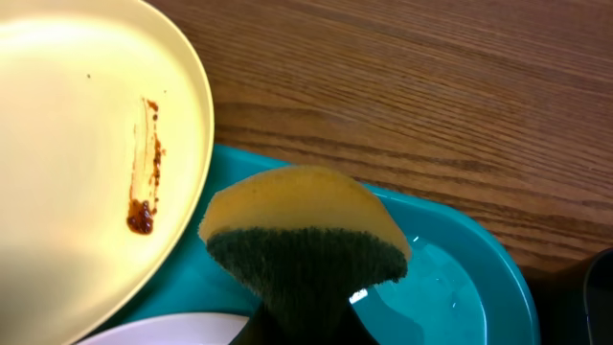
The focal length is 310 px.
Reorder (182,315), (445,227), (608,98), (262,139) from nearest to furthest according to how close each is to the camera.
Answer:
(182,315) < (445,227) < (262,139) < (608,98)

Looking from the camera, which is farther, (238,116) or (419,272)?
(238,116)

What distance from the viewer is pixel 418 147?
0.612ft

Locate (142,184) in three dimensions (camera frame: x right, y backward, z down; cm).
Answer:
(-7.9, -15.1, 0.7)

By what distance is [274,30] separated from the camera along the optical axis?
0.22 meters

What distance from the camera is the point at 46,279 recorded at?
13.9 cm

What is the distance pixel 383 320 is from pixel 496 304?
0.173 feet

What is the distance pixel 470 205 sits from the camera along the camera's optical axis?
0.563ft

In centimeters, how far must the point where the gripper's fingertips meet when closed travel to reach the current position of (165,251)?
6.7

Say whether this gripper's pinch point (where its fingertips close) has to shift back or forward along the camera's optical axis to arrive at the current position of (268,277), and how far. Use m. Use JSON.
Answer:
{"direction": "back", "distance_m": 0.026}

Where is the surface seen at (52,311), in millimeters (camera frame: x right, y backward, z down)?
(-107, -131, 60)

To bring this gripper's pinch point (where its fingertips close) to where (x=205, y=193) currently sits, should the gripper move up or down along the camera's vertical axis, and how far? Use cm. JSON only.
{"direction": "up", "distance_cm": 2.3}

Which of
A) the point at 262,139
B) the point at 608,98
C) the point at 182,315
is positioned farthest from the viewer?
the point at 608,98

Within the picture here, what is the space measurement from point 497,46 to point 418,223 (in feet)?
0.54

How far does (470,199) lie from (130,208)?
17.8 centimetres

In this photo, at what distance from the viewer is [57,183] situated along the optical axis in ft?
0.51

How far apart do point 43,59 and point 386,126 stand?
0.20 metres

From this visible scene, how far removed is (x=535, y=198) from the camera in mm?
176

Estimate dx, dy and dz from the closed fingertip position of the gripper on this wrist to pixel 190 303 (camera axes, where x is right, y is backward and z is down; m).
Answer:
(-0.051, -0.045, 0.025)

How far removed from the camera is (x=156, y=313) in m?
0.14

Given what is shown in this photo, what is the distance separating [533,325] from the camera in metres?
0.13

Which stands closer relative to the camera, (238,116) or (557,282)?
(557,282)

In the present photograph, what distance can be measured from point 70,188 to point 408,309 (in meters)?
0.18

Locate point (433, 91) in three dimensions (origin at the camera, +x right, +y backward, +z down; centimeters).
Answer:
(8.6, -20.6, -5.3)

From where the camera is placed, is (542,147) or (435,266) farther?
(542,147)

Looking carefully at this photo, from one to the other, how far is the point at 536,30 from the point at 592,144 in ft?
0.34

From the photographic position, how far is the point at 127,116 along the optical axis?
165 millimetres
